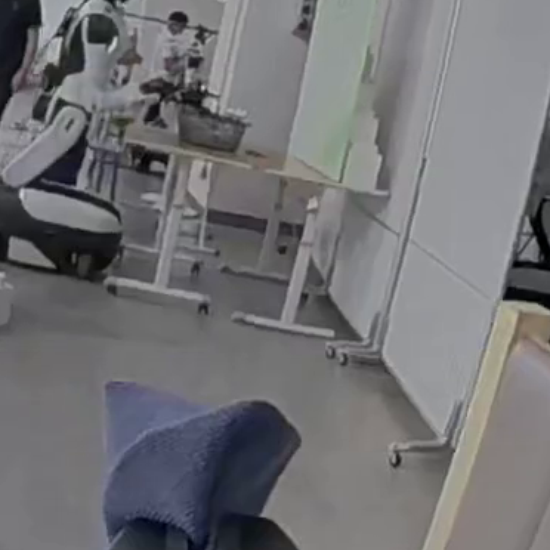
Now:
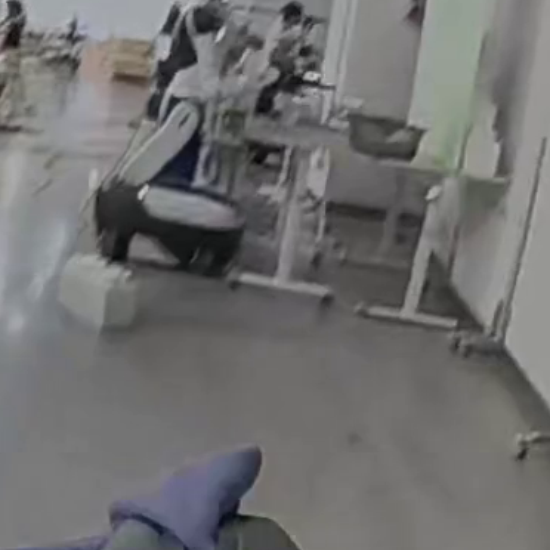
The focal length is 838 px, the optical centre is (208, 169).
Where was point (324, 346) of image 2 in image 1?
[199, 352]
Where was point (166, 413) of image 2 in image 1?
[39, 416]
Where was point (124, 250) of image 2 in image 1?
[2, 252]
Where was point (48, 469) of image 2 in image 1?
out of view
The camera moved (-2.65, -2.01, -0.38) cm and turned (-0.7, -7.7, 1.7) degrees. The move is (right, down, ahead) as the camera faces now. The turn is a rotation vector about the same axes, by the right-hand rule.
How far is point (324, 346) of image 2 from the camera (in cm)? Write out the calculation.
In image 1: (199, 352)
Lens distortion: small
Corrected for the turn = (199, 352) rotated by (0.7, 7.7, -1.7) degrees = (317, 341)
Disparity in x = 317 − 324 = -7 px, too small to triangulate
Depth by eye ≈ 320.8 cm
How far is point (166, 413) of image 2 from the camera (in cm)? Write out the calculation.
In image 1: (39, 416)
Lens distortion: too large to triangulate
Depth by eye ≈ 240.4 cm
